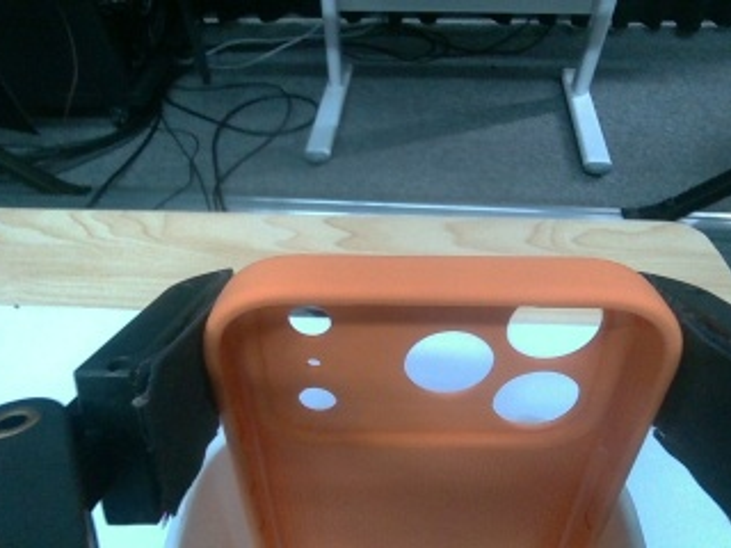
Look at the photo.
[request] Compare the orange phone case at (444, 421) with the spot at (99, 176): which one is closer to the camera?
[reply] orange phone case at (444, 421)
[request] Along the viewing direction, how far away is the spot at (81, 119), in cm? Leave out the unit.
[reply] 146.6
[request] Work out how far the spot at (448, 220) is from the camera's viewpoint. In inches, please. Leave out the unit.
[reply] 12.8
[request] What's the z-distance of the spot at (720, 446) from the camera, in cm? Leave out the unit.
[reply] 7.1
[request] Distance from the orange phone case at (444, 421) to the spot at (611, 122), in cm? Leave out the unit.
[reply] 160.4
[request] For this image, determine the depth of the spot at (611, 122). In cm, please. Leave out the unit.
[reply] 144.7
